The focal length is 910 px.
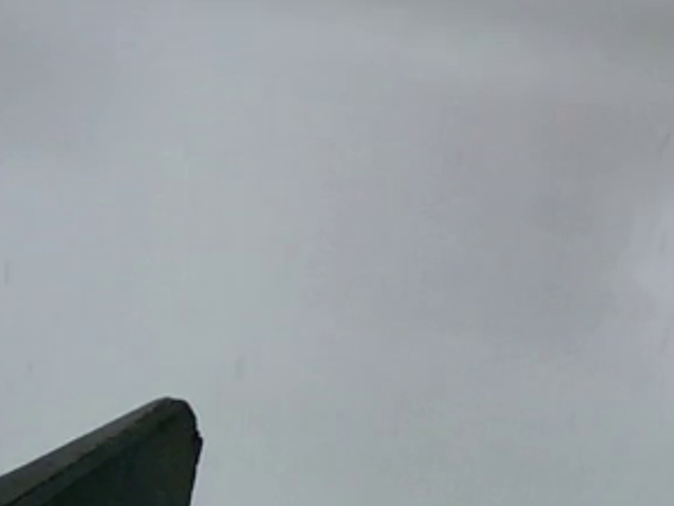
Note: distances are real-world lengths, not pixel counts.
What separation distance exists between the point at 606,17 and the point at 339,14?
0.401 ft

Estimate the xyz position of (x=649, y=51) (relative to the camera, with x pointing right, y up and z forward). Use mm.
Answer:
(130, 84, 368)

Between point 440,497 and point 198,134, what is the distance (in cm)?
20.1

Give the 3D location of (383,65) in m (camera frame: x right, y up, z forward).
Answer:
(0.022, 0.083, 0.412)

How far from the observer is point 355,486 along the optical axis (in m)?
0.366

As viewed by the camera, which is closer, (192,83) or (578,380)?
(578,380)

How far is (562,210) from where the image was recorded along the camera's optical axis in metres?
0.364

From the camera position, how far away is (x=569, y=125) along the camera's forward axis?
37.2cm

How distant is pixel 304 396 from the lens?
384 mm

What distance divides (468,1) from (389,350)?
0.522 ft

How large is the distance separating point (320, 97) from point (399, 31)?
0.151 feet

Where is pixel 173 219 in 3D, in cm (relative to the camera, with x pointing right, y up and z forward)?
(-7.2, 1.5, 43.0)

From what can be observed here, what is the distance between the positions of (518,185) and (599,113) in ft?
0.147

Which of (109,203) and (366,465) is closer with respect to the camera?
(366,465)

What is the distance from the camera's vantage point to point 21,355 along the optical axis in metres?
0.440

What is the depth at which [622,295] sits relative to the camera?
34.6 cm

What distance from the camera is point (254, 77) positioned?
43.5 cm

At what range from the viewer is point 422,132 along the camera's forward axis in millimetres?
396

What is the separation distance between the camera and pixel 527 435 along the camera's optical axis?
1.134 ft

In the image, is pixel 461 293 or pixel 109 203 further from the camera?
pixel 109 203

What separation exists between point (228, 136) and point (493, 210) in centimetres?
13.0
